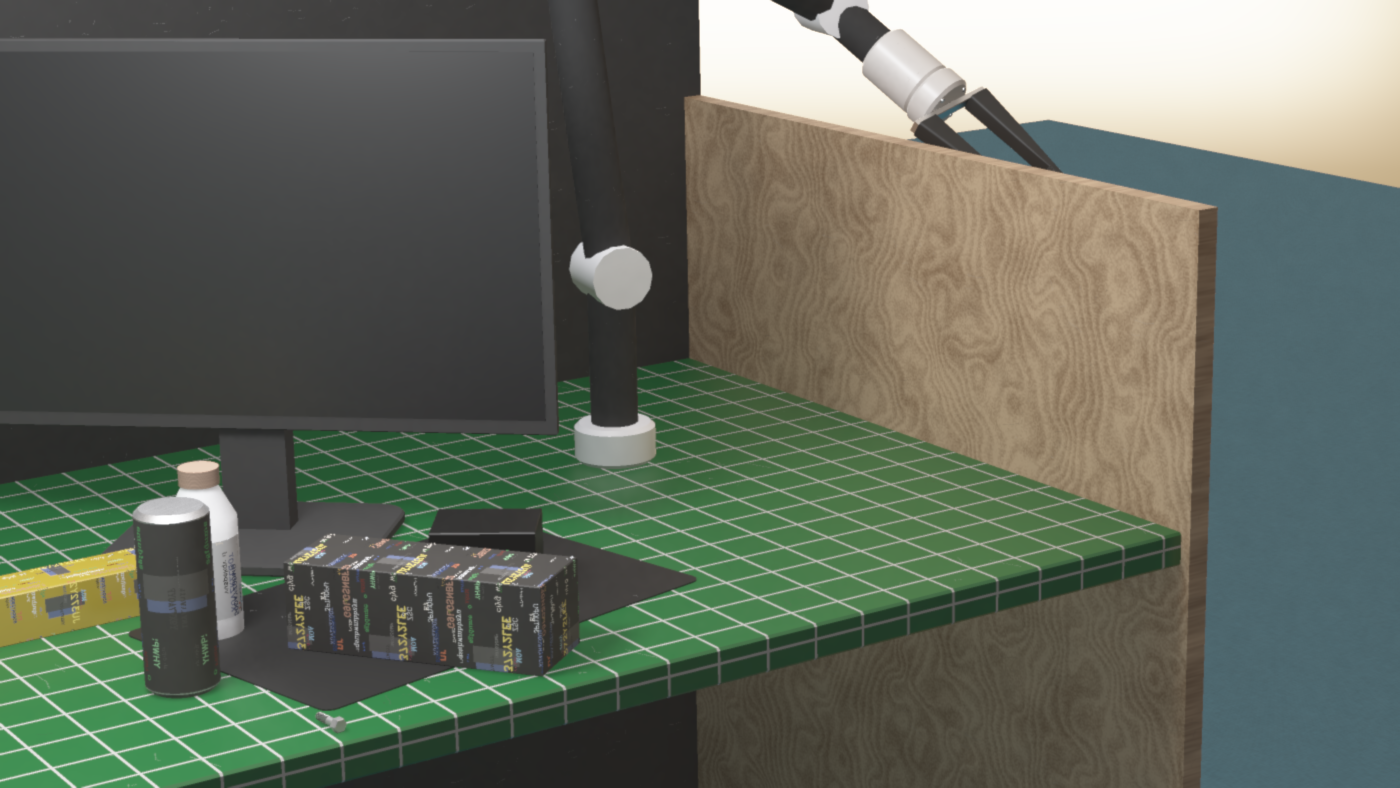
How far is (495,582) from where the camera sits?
1.98 meters

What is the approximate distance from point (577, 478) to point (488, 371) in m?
0.26

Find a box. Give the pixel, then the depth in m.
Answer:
(433,603), 2.005 m

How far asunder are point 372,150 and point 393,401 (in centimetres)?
20.4

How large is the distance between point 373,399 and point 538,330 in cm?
14.9

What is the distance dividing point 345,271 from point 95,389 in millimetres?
237

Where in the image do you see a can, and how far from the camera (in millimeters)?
(177,597), 1943 millimeters

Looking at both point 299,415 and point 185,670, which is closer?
point 185,670

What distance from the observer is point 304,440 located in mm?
2599

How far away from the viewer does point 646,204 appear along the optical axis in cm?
280.1

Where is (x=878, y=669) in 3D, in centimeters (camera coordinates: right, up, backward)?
(17.0, -26.3, -267.7)

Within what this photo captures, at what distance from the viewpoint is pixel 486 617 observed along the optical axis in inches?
78.46

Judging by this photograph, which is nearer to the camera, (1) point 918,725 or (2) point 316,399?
(2) point 316,399

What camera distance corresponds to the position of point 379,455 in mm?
2546

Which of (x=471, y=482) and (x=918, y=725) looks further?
(x=918, y=725)

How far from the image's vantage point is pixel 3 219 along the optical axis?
88.66 inches

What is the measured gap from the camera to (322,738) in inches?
74.39

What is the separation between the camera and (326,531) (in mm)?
2294

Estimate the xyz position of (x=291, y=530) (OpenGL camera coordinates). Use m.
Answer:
(-0.335, -0.112, -2.298)
